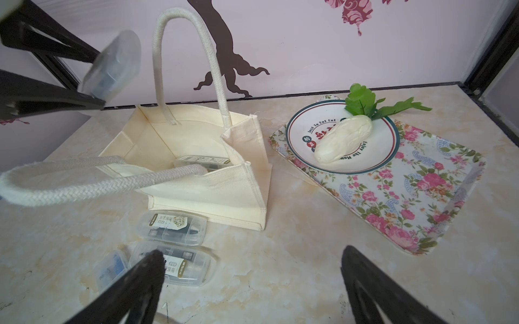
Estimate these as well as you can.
(1) Give the white radish's location relative to the fingertip point as (x, y, z) in m; axes follow the camera with x right, y up, z forward.
Solution: (0.152, 0.075, 0.218)
